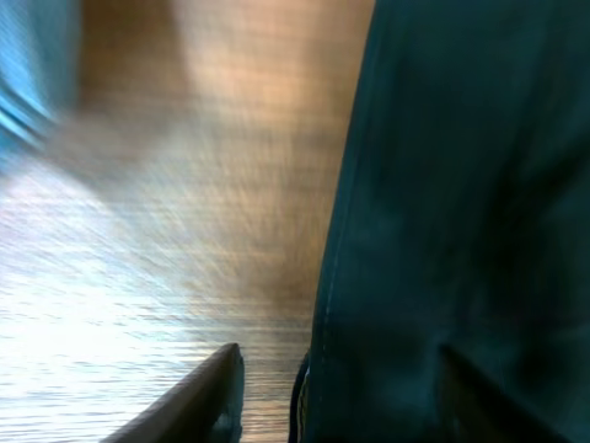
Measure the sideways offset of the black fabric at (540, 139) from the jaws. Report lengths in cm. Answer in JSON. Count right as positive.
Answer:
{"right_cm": 5.7}
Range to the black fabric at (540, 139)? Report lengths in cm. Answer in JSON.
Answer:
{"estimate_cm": 11.3}
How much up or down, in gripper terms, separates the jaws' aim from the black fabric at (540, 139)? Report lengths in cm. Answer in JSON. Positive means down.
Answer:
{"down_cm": -4.4}
